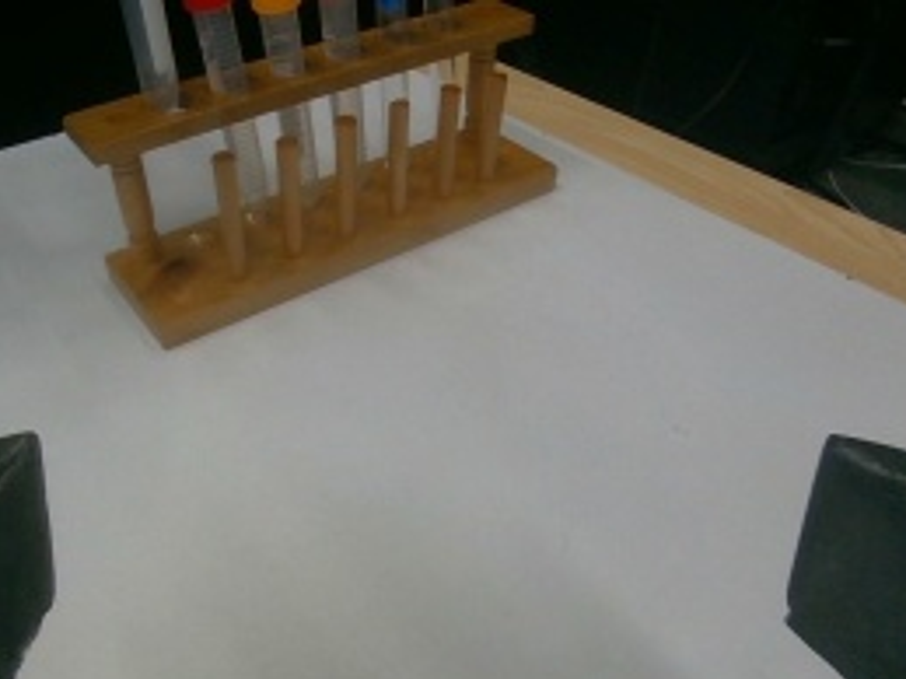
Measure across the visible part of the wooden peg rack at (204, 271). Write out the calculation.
Actual size: about 19.8 cm
Edges: (126, 228), (497, 114)
Apparent size = sqrt((497 - 126)^2 + (228 - 114)^2) = 388 px
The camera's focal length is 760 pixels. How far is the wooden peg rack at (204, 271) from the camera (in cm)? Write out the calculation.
Depth = focal length * actual size / apparent size = 760 * 19.8 / 388 = 38.8 cm
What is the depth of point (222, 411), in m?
0.314
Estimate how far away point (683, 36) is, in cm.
135.4
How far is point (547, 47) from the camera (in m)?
1.476
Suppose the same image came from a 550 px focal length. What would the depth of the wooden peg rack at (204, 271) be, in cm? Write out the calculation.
Depth = focal length * actual size / apparent size = 550 * 19.8 / 388 = 28.1 cm
